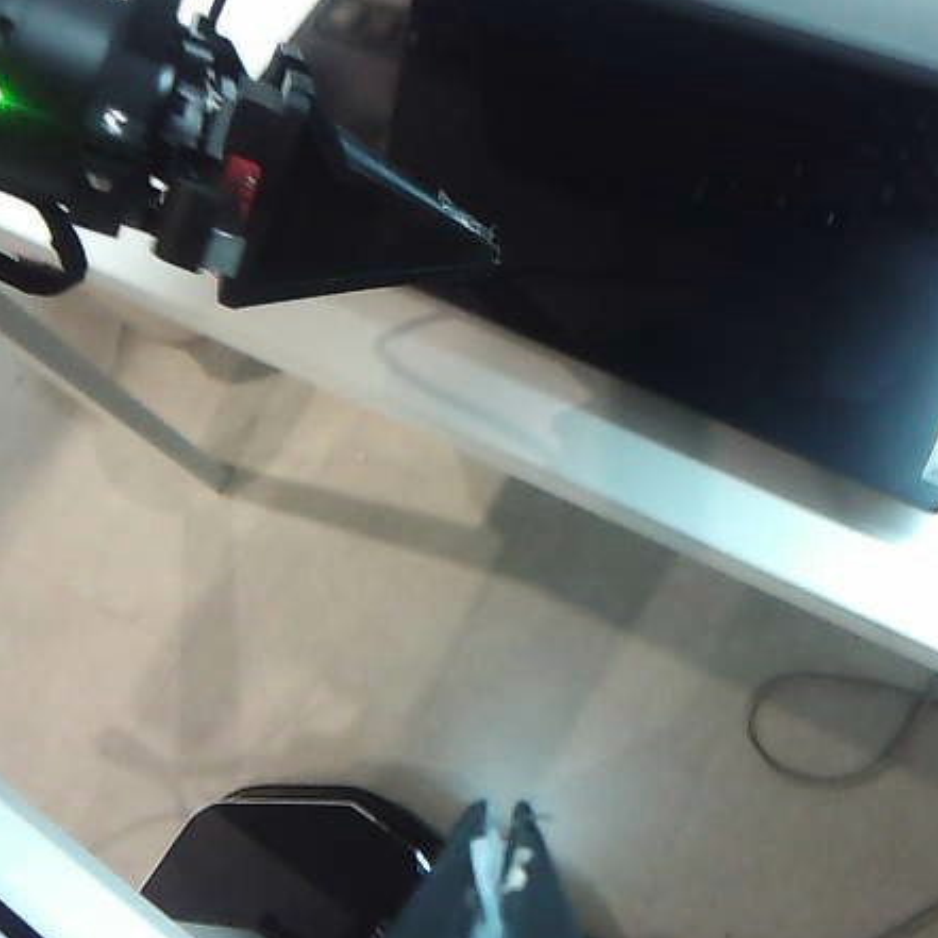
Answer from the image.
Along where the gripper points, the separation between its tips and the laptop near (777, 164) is 33.8 centimetres.
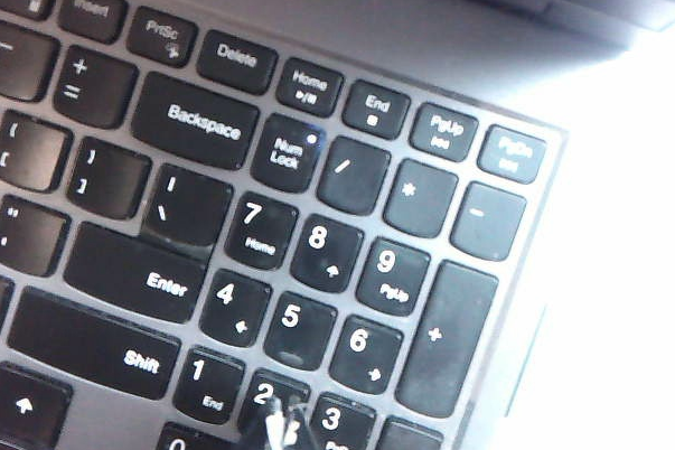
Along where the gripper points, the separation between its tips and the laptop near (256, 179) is 3.8 centimetres.
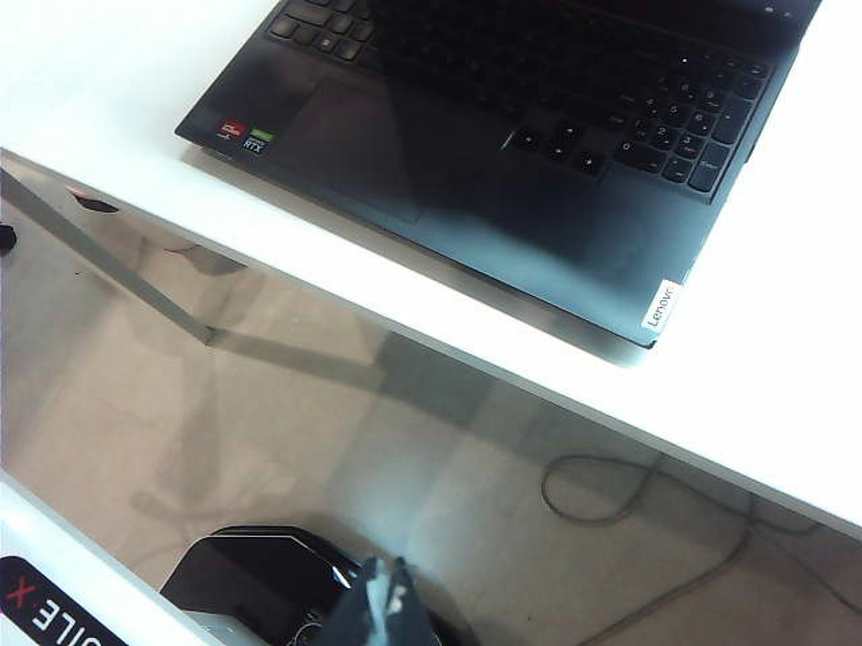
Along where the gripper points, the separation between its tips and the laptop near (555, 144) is 33.2 centimetres.
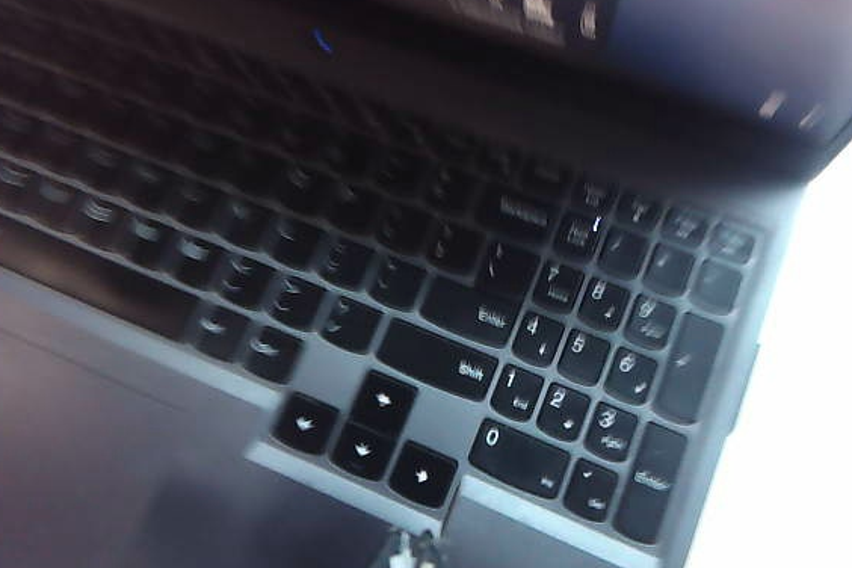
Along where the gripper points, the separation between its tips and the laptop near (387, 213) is 14.9 centimetres.
